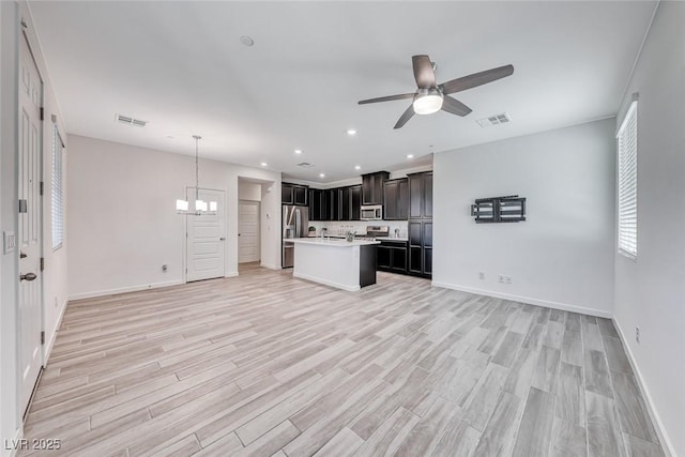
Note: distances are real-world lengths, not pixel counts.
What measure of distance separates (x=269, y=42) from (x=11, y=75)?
5.15 feet

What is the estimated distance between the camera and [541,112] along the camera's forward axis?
3309 mm

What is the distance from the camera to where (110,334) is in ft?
9.68

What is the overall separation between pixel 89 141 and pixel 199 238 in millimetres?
2453

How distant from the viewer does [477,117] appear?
11.3ft

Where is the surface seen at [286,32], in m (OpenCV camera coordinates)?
(-0.43, -1.51, 1.94)

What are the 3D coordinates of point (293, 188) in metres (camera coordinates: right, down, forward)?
(-1.49, -1.21, 7.72)

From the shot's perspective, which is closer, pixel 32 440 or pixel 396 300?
pixel 32 440

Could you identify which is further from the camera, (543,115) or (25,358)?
(543,115)

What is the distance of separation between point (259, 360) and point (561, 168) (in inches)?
190

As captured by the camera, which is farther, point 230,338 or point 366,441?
point 230,338

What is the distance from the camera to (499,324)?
10.7 feet

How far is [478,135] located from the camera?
415 cm

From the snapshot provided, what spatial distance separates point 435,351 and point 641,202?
2.20 m

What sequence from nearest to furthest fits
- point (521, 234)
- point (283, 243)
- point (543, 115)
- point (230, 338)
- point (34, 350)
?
point (34, 350) → point (230, 338) → point (543, 115) → point (521, 234) → point (283, 243)

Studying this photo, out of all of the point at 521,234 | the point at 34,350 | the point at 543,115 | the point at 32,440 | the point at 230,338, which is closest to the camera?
the point at 32,440

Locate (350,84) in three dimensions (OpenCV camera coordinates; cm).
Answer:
(8, -150, 262)

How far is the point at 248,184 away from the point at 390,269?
5.25 metres

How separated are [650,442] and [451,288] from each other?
346 cm

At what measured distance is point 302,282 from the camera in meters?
5.63

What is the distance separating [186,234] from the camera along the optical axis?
5.47m

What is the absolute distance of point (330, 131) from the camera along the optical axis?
3953 mm

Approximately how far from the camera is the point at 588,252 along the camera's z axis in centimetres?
360
